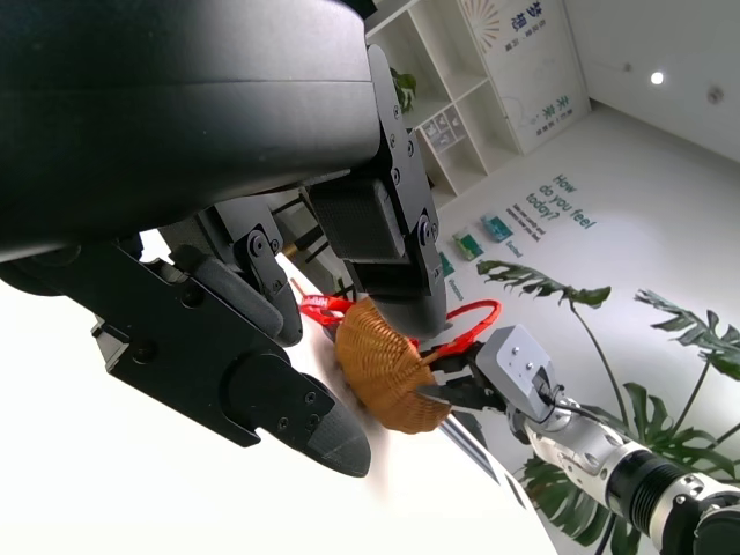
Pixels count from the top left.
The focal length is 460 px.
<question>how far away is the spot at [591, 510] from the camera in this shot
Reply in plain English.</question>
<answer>The spot at [591, 510] is at a depth of 133 cm.</answer>
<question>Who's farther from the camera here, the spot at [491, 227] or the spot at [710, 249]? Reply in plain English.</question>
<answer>Between the spot at [491, 227] and the spot at [710, 249], the object deeper in the scene is the spot at [491, 227].</answer>
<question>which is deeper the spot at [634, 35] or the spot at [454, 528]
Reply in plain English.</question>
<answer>Between the spot at [634, 35] and the spot at [454, 528], the more distant from the lens is the spot at [634, 35].</answer>
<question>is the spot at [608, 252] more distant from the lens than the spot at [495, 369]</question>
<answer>Yes</answer>
